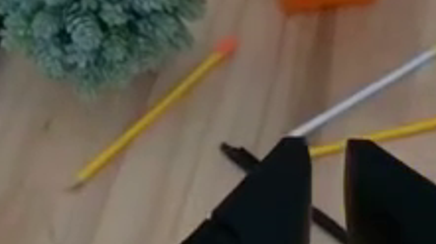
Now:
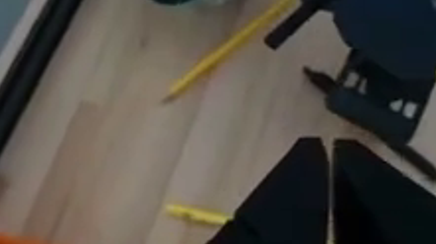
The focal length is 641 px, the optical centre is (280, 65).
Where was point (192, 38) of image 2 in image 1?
[98, 122]
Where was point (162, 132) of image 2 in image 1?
[70, 225]
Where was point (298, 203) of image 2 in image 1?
on the gripper
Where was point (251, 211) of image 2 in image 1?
on the gripper
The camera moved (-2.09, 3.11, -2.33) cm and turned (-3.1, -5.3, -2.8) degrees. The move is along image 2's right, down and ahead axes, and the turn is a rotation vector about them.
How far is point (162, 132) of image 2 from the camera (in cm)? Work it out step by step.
Same point in image 1: (70, 225)
Lens distortion: small
Corrected for the turn = (70, 225) rotated by (3.1, 5.3, 2.8) degrees = (129, 176)
Disparity in y = 176 - 132 = 44 px
Pixels from centre = 176 - 65 = 111 px
Depth = (focal length · move down - pixels from centre · move ahead) / disparity = (641 · 3.11 - 111 · (-2.33)) / 44 = (1993.51 - (-258.63)) / 44 = 2252.14 / 44 = 51.2 cm
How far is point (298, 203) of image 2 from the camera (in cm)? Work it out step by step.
Same point in image 1: it moves with the camera, so can't triangulate
Depth by eye ≈ 8.0 cm
